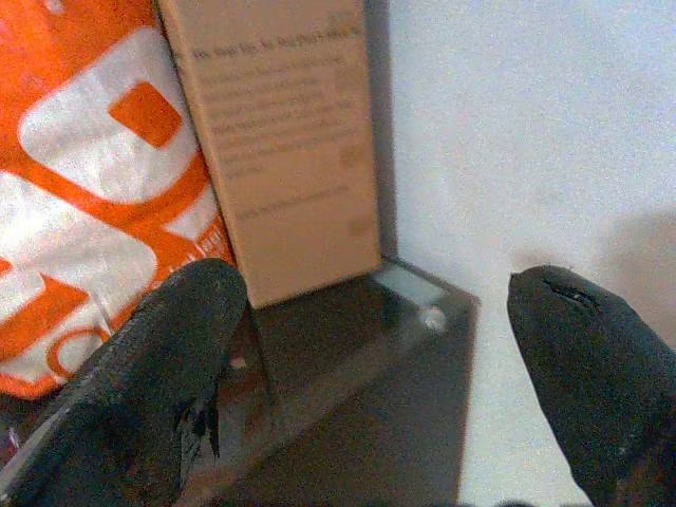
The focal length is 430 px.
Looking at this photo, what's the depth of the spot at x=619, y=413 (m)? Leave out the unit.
0.066
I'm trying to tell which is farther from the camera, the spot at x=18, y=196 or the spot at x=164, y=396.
spot at x=18, y=196
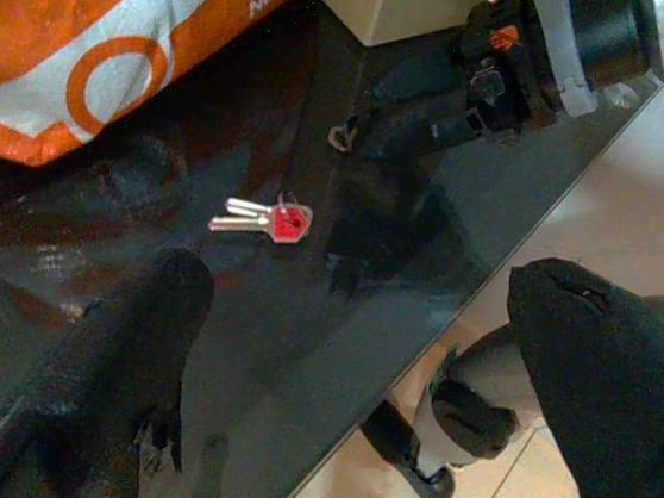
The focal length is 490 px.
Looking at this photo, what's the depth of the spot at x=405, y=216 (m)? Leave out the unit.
0.267
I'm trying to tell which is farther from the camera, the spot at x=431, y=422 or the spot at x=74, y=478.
spot at x=431, y=422
